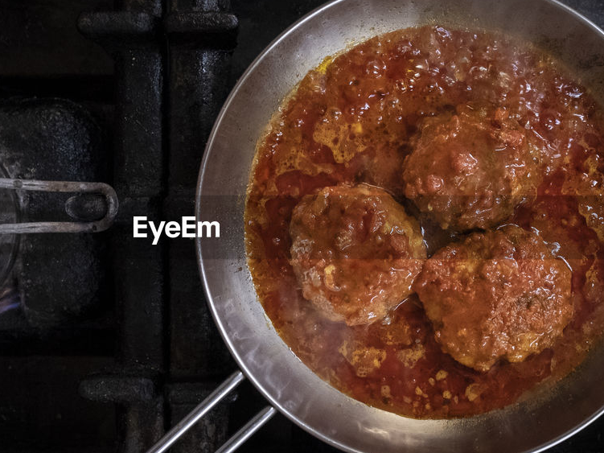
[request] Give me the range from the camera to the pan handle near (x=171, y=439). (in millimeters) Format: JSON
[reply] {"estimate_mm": 356}
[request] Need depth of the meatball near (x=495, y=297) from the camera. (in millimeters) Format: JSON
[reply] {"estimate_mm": 377}
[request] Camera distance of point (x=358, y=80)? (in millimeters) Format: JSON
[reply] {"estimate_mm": 408}
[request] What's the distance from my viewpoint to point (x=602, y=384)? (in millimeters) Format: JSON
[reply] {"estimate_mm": 397}
